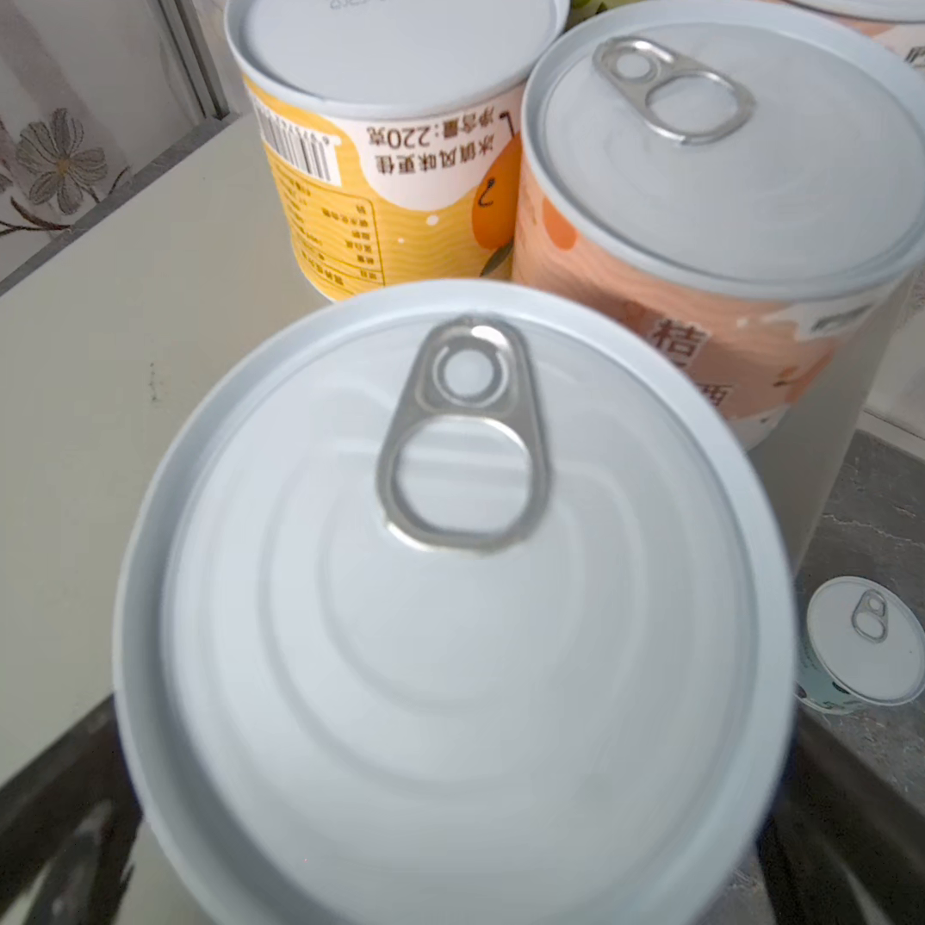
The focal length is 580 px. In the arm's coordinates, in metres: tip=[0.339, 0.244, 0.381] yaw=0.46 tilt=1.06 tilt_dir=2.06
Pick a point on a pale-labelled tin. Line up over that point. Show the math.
Pale-labelled tin: pixel (456, 636)
Going straight down, the gripper lands at: (435, 720)
Offset right in the picture ≈ 0.004 m
Offset up in the picture ≈ 0.004 m
Picture right, in the arm's axes = (cos(yaw), sin(yaw)) = (cos(0.46), sin(0.46)) = (0.896, 0.444)
Picture up, in the arm's axes = (-sin(yaw), cos(yaw)) = (-0.444, 0.896)
Move = offset right × picture right + offset up × picture up = 0.004 × (0.896, 0.444) + 0.004 × (-0.444, 0.896) = (0.002, 0.005) m
New position = tip + move = (0.339, 0.244) + (0.002, 0.005) = (0.341, 0.249) m
Distance to move = √(0.002² + 0.005²) = 0.005 m
Lined up to begin with (within 0.02 m)? 0.005 < 0.02, so yes
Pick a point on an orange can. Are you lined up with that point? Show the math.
Orange can: pixel (749, 162)
Going straight down, the gripper lands at: (435, 720)
Offset right in the picture ≈ 0.057 m
Offset up in the picture ≈ 0.077 m
Picture right, in the arm's axes = (cos(yaw), sin(yaw)) = (cos(0.46), sin(0.46)) = (0.896, 0.444)
Picture up, in the arm's axes = (-sin(yaw), cos(yaw)) = (-0.444, 0.896)
Move = offset right × picture right + offset up × picture up = 0.057 × (0.896, 0.444) + 0.077 × (-0.444, 0.896) = (0.017, 0.094) m
New position = tip + move = (0.339, 0.244) + (0.017, 0.094) = (0.356, 0.338) m
Distance to move = √(0.017² + 0.094²) = 0.096 m
Lined up (within 0.02 m)? 0.096 ≥ 0.02, so no
